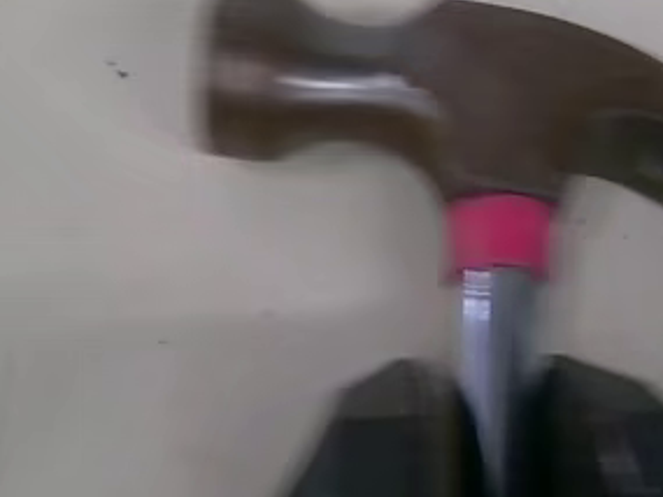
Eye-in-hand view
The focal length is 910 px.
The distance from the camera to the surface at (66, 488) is 9.2 cm.
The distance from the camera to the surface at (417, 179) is 10.6 cm.
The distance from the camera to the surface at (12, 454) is 9.4 cm.
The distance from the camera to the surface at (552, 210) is 10.0 cm.
